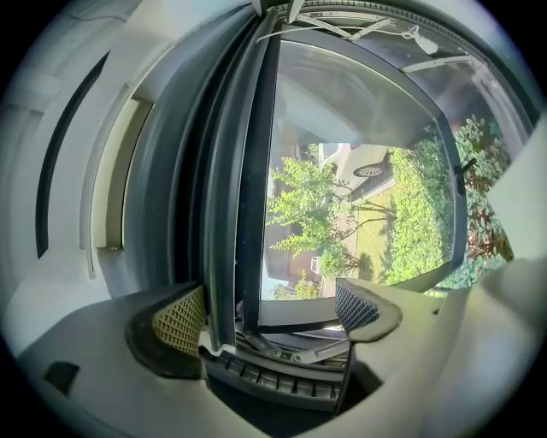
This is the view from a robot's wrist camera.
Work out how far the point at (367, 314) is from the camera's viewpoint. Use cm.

About 4.3 centimetres.

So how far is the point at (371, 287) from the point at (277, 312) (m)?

They're about 0.107 metres apart.

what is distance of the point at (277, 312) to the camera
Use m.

It's 0.124 metres away.

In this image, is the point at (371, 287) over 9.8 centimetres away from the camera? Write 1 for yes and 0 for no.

0

